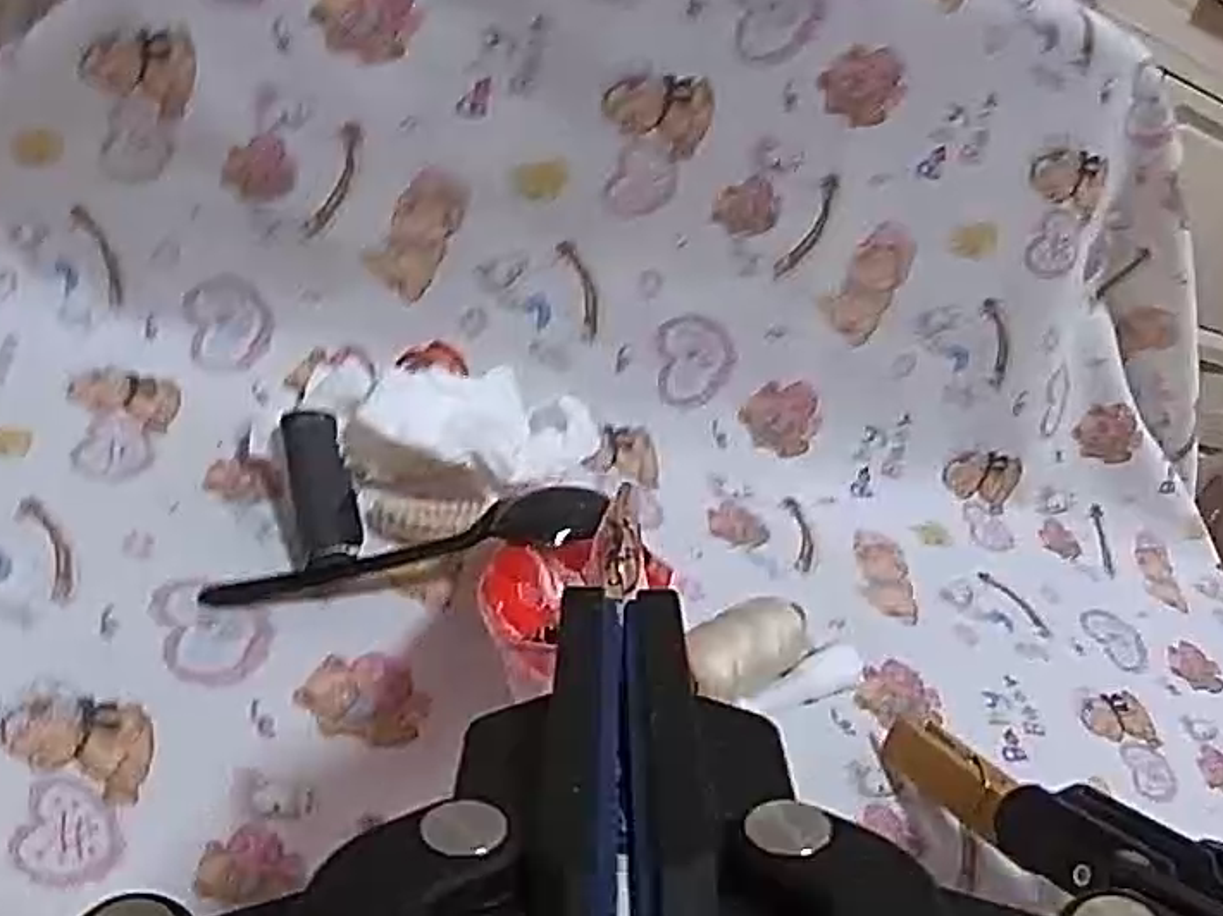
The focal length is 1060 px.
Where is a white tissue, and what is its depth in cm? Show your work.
Position in the image: (431, 426)
Edges: (472, 376), (472, 495)
Apparent size = 495 - 376 = 119 px
True size ~ 3.7 cm
Distance from the camera = focal length * true size / apparent size = 1060 * 3.7 / 119 = 33.0 cm
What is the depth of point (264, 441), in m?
0.319
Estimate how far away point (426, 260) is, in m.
0.357
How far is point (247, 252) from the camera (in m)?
0.337
